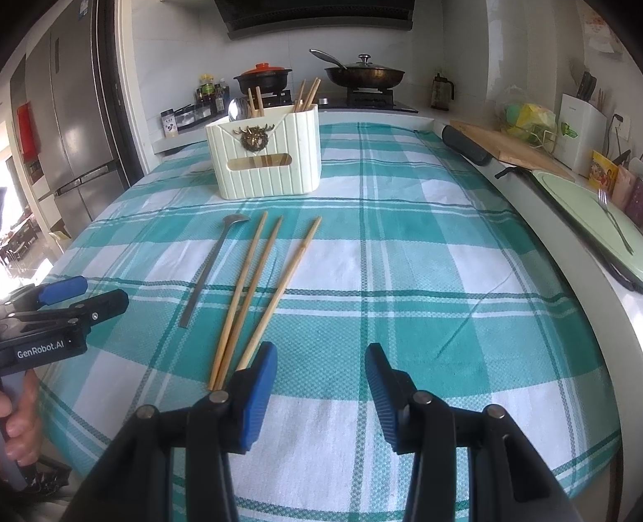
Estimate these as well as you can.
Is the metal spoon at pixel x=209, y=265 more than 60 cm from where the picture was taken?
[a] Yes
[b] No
b
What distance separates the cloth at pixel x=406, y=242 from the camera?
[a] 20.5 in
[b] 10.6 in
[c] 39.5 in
b
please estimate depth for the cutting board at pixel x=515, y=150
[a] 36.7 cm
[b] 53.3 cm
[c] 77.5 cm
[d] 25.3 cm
a
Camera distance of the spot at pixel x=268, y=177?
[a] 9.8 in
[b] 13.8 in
b
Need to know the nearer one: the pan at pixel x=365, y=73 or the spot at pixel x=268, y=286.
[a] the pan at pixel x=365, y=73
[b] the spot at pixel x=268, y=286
b
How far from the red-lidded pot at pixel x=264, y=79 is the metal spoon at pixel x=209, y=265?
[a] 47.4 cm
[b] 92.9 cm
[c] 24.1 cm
b
